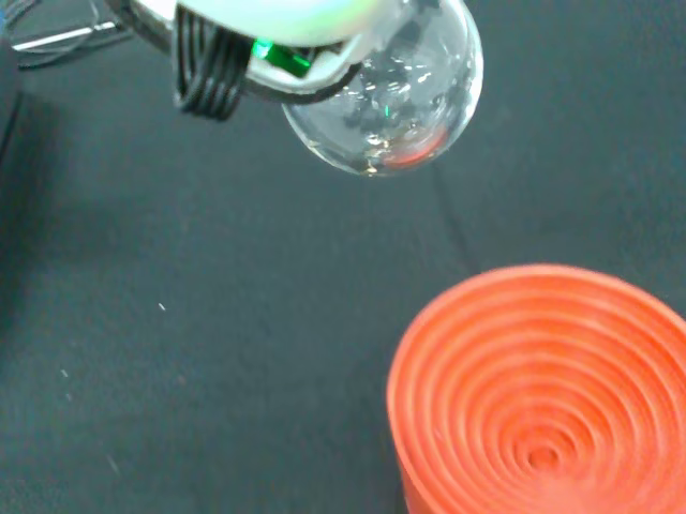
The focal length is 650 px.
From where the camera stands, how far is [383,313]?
28.5cm

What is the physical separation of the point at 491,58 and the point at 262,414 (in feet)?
0.891

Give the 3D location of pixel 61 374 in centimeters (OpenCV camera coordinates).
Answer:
(-12.2, 5.0, 28.4)

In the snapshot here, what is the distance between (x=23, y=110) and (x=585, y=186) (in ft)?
1.162

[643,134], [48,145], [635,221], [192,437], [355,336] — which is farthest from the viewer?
[48,145]

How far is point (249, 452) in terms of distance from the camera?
248mm

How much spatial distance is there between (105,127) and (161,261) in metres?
0.134

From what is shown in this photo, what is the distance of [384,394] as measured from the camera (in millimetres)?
258

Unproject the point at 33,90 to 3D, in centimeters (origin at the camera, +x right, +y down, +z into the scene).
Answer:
(-21.4, -11.5, 45.3)

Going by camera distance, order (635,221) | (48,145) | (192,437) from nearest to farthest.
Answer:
(192,437)
(635,221)
(48,145)

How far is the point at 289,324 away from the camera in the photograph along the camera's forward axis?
0.940 ft

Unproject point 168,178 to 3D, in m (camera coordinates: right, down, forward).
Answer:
(-0.099, -0.045, 0.369)

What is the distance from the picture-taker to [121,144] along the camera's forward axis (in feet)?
1.302

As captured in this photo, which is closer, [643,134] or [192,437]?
[192,437]

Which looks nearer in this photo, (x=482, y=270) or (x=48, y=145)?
(x=482, y=270)

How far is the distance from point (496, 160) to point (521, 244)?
6.3cm

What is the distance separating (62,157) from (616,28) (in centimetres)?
35.0

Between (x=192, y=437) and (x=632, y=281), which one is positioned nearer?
(x=192, y=437)

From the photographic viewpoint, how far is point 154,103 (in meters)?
0.423

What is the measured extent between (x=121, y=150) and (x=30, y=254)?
0.086m

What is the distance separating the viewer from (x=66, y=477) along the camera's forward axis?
0.250m

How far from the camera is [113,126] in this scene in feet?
1.344

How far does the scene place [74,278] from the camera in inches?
12.69
